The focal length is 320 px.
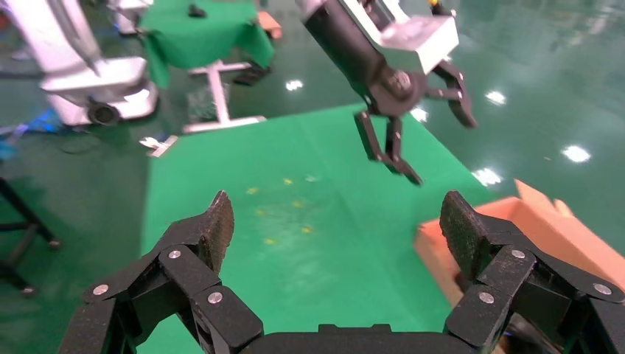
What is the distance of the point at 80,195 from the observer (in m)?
1.565

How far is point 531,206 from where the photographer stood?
1.560ft

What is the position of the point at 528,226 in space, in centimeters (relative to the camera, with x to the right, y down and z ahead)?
(32.2, 6.8, 48.1)

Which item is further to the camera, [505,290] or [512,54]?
[512,54]

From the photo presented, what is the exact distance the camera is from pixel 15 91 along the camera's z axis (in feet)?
7.840

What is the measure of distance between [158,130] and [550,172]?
2.317 meters

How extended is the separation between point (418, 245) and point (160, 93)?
8.042 ft

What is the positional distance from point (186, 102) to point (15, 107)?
1145 mm

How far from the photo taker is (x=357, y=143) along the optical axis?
683mm

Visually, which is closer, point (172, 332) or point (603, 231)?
point (172, 332)

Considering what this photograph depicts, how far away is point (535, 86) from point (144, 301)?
3086mm

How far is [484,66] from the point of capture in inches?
107.72

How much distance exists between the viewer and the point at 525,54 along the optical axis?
2.943 metres

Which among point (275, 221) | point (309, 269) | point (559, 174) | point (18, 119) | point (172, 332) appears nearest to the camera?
point (172, 332)

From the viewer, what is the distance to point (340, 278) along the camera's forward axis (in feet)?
1.456

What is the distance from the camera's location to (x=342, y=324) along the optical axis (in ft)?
1.293

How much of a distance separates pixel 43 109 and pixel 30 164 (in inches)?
26.18

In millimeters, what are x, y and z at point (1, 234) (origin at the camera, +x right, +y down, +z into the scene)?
(-1313, 228, 1338)

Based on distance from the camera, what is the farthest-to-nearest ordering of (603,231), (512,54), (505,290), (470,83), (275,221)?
(512,54)
(470,83)
(603,231)
(275,221)
(505,290)

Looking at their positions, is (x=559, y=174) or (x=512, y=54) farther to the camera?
(x=512, y=54)

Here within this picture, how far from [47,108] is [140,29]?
1270 millimetres

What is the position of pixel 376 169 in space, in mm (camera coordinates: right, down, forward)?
(120, -20, 620)

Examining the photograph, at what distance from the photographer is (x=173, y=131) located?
6.666ft
